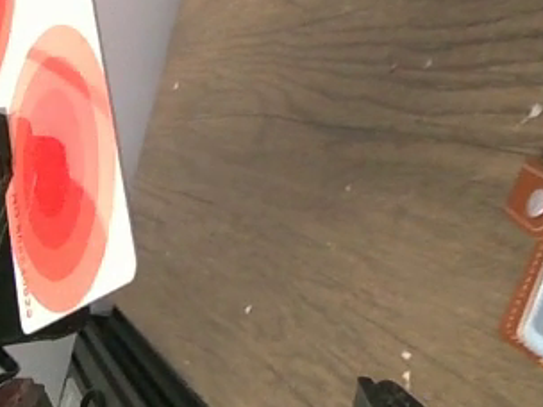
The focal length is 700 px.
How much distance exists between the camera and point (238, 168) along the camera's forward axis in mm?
469

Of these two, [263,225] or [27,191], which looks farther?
[263,225]

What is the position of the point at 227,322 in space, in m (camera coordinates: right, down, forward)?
(-0.028, 0.074, 0.439)

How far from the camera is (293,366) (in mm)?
367

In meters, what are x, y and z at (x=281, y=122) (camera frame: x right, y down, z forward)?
(0.005, -0.050, 0.429)

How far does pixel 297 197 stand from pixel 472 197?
0.424 ft

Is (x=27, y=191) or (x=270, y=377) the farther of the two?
(x=270, y=377)

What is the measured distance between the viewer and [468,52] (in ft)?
0.987

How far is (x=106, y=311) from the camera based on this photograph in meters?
0.647

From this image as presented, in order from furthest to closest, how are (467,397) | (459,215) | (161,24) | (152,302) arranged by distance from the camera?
1. (161,24)
2. (152,302)
3. (459,215)
4. (467,397)

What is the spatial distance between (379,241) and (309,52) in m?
0.141

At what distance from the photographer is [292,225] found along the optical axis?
1.297 feet

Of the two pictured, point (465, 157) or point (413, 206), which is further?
point (413, 206)

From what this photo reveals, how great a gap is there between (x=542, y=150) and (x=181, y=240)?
0.319m

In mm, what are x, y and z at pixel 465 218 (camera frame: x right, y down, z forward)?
(75, 6, 285)

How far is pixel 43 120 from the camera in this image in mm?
130

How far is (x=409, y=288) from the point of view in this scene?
30.5 cm

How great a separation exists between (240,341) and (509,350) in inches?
7.73

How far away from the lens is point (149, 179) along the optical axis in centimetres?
62.5

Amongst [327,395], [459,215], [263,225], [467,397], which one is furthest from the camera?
[263,225]

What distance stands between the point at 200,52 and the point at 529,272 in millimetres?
389

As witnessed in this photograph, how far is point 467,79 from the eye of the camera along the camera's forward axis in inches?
11.76
